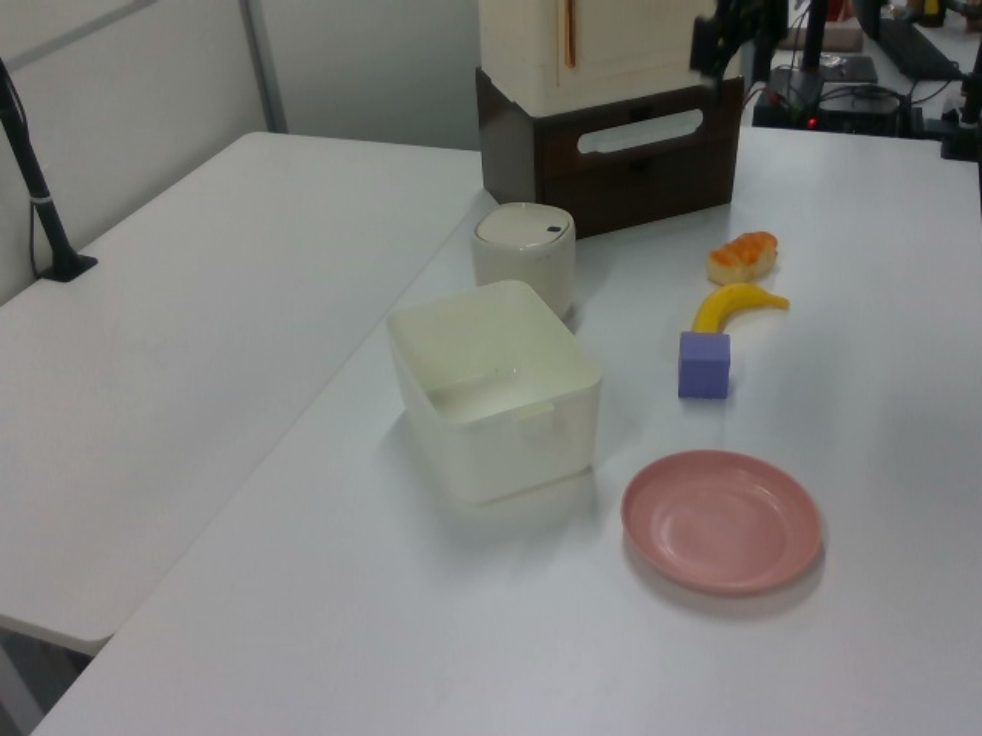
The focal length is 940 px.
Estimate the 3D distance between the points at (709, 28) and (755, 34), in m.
0.086
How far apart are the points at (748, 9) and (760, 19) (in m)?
0.019
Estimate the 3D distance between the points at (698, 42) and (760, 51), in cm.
12.3
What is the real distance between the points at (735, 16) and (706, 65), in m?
0.062
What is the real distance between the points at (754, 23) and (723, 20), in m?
0.050
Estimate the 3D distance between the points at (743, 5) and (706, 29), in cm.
5.6
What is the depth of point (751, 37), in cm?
106.4
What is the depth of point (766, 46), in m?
1.101
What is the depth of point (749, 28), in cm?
104.1
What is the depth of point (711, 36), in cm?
101.4
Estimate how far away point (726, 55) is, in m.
1.045
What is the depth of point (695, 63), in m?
1.045
